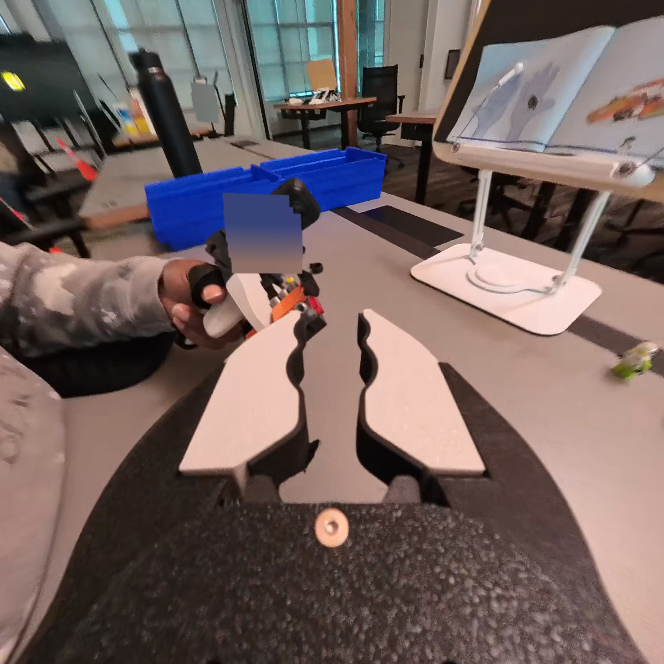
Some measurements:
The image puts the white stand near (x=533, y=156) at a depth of 11.8 inches.
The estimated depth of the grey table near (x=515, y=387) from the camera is 11.2 inches.
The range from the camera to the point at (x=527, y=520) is 2.1 inches.
